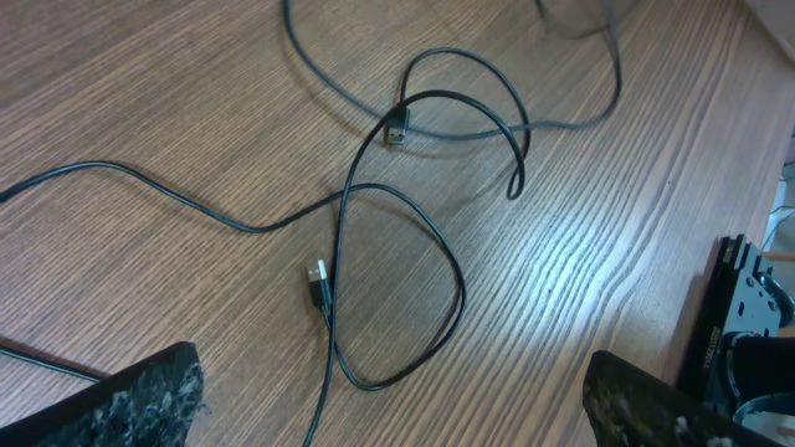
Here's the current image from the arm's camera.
Along the approach vector, what's the offset from the TCP to the small plug at (399,122)?
[A] 24 cm [B] 43 cm
Answer: A
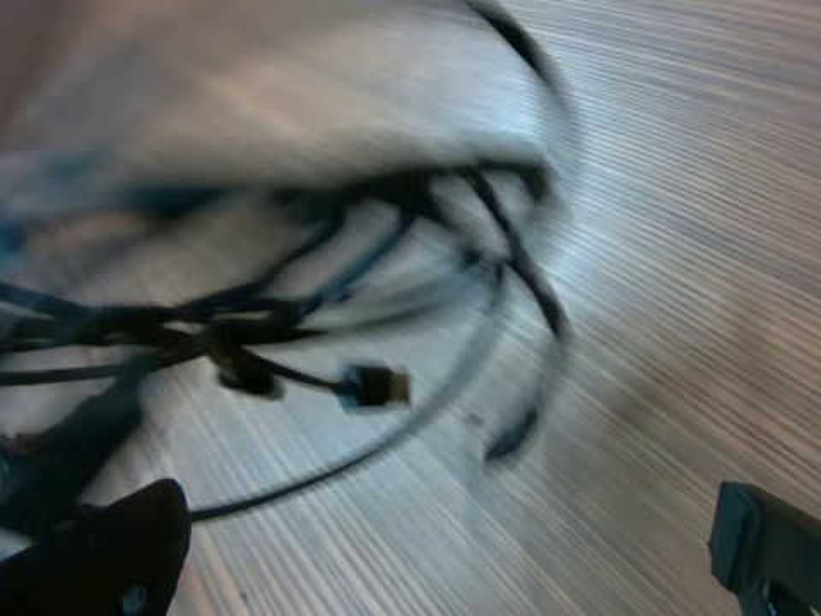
Along the approach vector, what's the offset from the TCP to the small plug at (380,385)?
[A] 16 cm [B] 29 cm
Answer: A
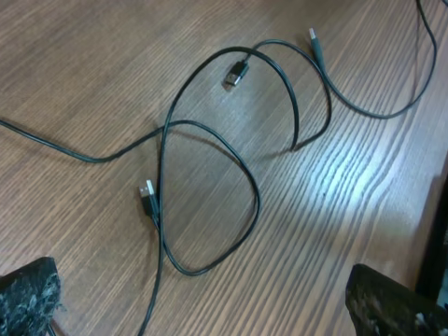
Along the approach vector, what's the offset from the TCP to the small plug at (236,74)?
[A] 26 cm [B] 42 cm [C] 16 cm [D] 10 cm
Answer: A
